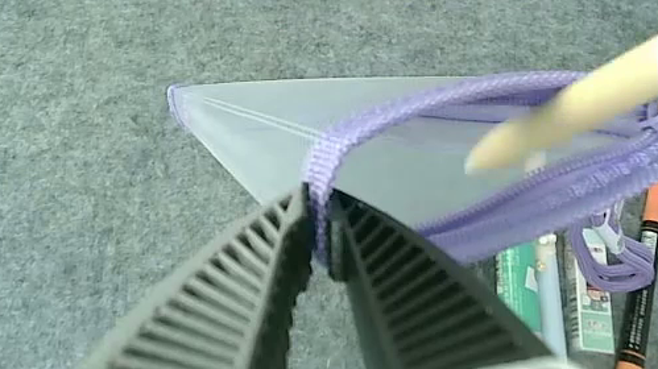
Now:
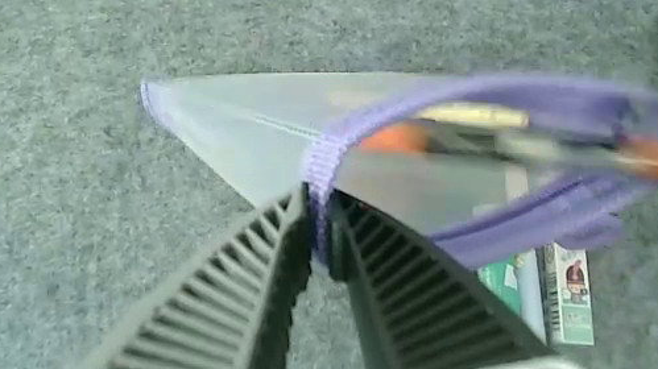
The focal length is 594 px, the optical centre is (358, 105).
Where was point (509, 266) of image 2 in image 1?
[530, 269]
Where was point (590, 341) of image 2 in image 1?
[609, 350]
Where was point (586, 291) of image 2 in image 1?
[606, 299]
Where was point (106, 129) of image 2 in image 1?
[133, 117]
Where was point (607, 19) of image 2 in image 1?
[629, 36]
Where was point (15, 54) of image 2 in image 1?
[49, 42]
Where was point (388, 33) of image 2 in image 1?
[413, 40]
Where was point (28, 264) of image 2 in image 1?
[47, 243]
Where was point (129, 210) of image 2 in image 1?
[151, 195]
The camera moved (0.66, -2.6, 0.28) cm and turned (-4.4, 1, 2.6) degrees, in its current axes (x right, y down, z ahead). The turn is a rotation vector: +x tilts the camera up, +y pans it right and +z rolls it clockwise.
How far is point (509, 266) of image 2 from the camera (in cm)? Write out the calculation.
Match in image 1: (530, 269)
Lens distortion: small
Without the rotation = (530, 269) rotated by (4.4, -1, -2.6) degrees = (522, 213)
Disparity in y = 213 − 266 = -53 px
Pixels from centre = 213 − 105 = 108 px
Depth = (focal length × move down − pixels from centre × move ahead) ÷ disparity = (594 × (-2.6) − 108 × 0.28) ÷ (-53) = (-1544.4 − 30.24) ÷ (-53) = -1574.64 ÷ (-53) = 29.7 cm
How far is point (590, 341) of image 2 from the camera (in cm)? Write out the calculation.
Match in image 1: (609, 350)
Lens distortion: small
Without the rotation = (609, 350) rotated by (4.4, -1, -2.6) degrees = (600, 286)
Disparity in y = 286 − 341 = -55 px
Pixels from centre = 286 − 105 = 181 px
Depth = (focal length × move down − pixels from centre × move ahead) ÷ disparity = (594 × (-2.6) − 181 × 0.28) ÷ (-55) = (-1544.4 − 50.68) ÷ (-55) = -1595.08 ÷ (-55) = 29.0 cm
